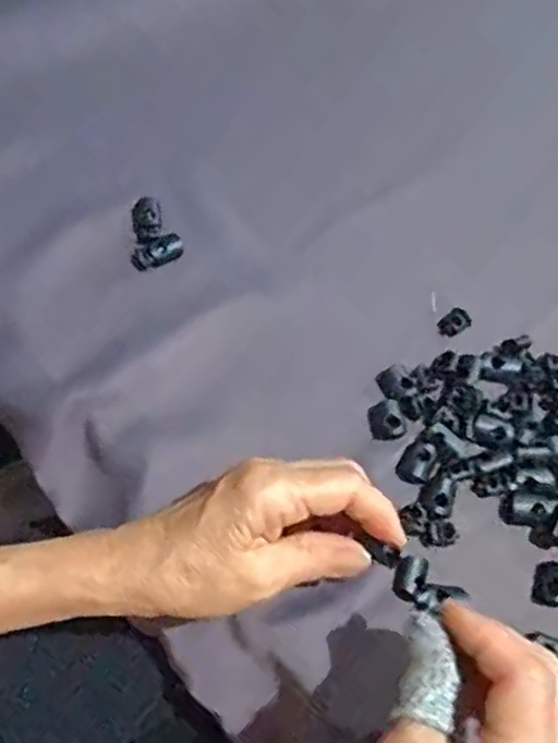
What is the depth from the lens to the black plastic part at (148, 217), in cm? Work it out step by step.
Edges: (144, 196), (148, 242)
True size across the line of sight ≈ 2.7 cm
Apparent size = √((148 − 144)² + (242 − 196)²) = 46 px
Focal length ≈ 720 px
Depth = focal length × true size / apparent size = 720 × 2.7 / 46 = 42.3 cm
